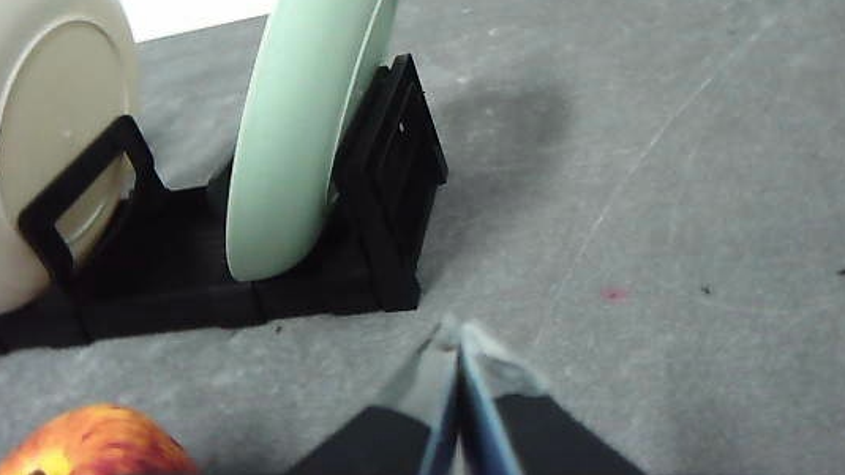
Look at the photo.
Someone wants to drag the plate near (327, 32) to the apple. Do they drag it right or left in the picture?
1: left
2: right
1
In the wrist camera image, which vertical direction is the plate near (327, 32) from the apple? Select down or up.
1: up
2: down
1
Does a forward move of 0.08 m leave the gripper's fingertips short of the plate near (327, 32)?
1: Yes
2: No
1
